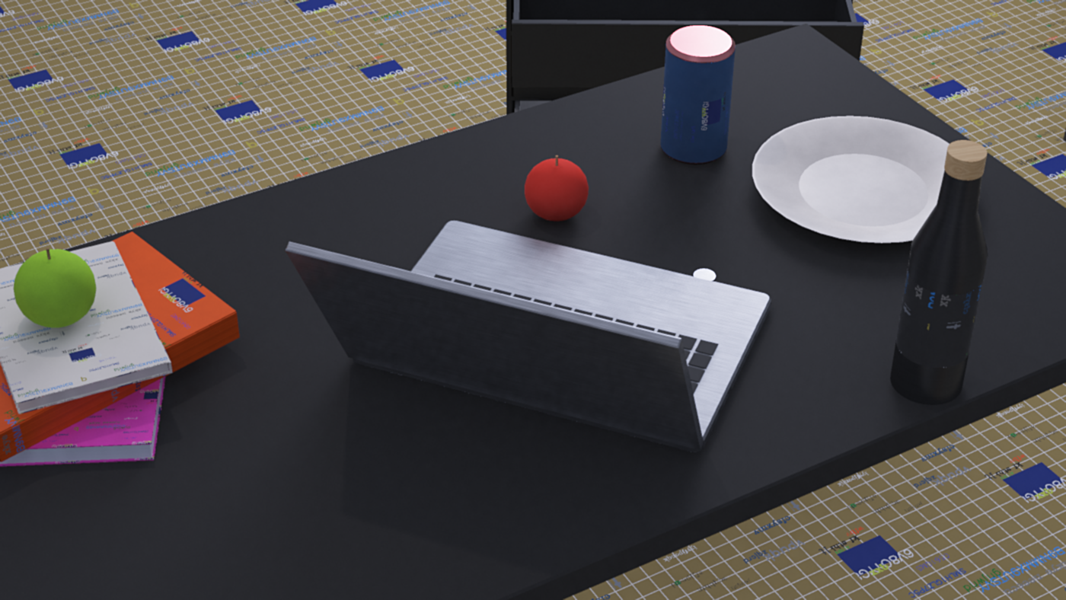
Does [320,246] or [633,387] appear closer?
[633,387]

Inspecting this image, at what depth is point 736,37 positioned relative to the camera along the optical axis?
8.937 feet

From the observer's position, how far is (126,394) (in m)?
1.50

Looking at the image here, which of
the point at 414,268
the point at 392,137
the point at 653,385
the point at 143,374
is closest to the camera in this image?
the point at 653,385

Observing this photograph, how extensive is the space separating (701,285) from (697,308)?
0.03 metres

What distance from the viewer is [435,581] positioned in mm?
1370

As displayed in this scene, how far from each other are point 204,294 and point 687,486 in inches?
17.46

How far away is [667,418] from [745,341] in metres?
0.17

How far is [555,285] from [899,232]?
1.076 feet

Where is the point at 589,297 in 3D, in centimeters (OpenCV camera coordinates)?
(5.0, -0.2, 162.4)

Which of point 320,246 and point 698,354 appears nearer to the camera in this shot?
point 698,354

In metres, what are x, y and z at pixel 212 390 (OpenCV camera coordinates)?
(-0.267, 0.075, 1.541)

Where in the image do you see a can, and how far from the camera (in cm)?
(697, 94), 175.9 cm

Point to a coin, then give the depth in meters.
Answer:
(705, 274), 1.667 meters

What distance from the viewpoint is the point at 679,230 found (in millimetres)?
1725

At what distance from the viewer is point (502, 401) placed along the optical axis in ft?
5.01

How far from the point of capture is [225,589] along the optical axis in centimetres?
136.3

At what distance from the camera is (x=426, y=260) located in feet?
5.46

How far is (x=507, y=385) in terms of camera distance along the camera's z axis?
149.4cm
